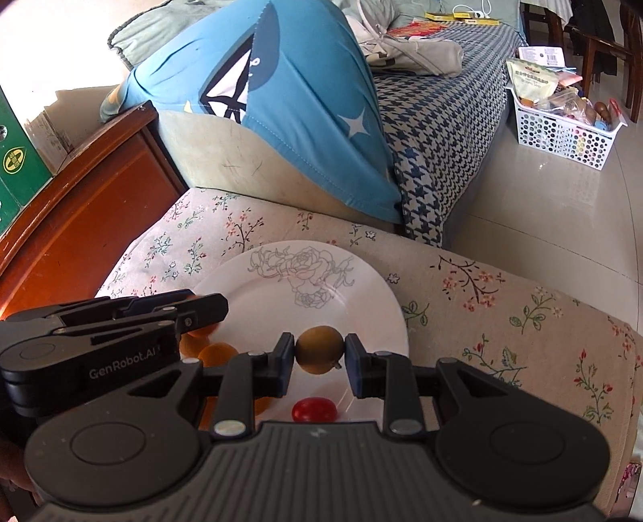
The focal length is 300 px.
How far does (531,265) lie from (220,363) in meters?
0.65

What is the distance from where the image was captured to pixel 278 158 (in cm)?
25.9

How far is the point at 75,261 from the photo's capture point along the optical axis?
0.32 m

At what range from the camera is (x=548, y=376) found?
140 mm

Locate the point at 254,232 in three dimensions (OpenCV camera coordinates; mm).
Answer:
(-63, -38, 300)

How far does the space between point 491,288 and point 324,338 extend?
0.13 meters

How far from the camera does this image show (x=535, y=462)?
37 mm

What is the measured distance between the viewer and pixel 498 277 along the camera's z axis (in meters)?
0.19

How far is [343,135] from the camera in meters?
0.21

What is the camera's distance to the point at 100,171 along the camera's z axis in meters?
0.31

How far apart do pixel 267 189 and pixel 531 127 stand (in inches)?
36.95

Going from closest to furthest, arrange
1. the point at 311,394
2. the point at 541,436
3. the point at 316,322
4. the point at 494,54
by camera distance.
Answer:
the point at 541,436, the point at 311,394, the point at 316,322, the point at 494,54

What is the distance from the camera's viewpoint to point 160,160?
15.09 inches

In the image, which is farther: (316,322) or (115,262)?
(115,262)

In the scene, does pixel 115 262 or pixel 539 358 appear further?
pixel 115 262

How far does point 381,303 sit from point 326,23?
20.0 centimetres

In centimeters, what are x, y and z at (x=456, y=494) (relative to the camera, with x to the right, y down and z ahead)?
(2.4, 3.8, 3.6)

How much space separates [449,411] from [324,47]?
21.4cm

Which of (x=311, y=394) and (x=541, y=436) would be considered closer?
(x=541, y=436)

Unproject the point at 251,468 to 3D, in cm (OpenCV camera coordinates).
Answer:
(-1.2, 3.6, 4.5)

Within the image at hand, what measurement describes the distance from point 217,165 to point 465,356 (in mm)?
329

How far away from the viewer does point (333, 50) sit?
0.543 feet

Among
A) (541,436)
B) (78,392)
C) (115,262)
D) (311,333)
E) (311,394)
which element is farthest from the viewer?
(115,262)
